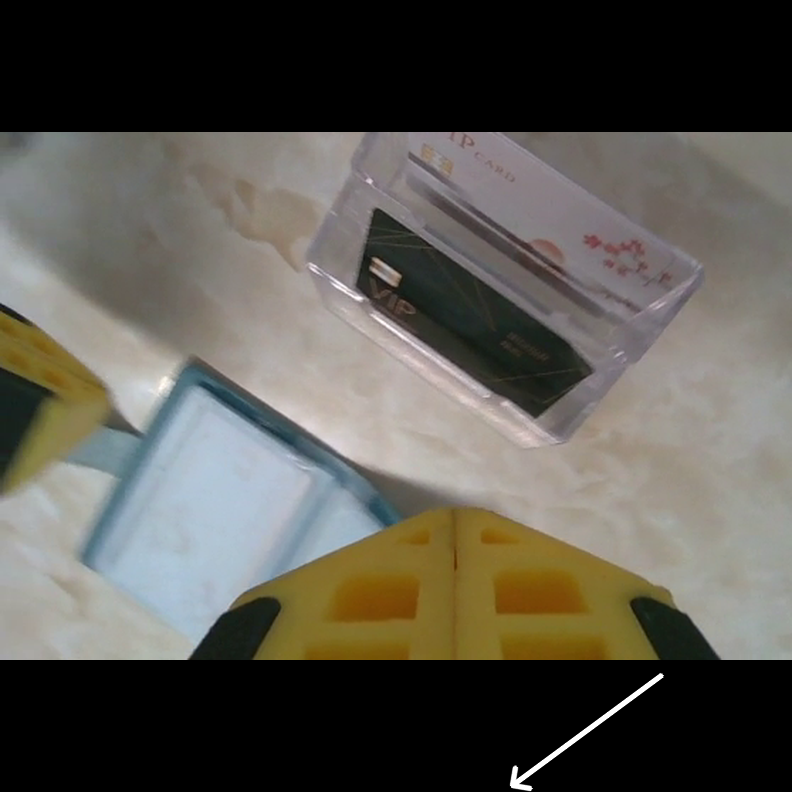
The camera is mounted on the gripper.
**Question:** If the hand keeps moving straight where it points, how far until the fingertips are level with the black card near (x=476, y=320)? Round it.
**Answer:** Close to 10 cm.

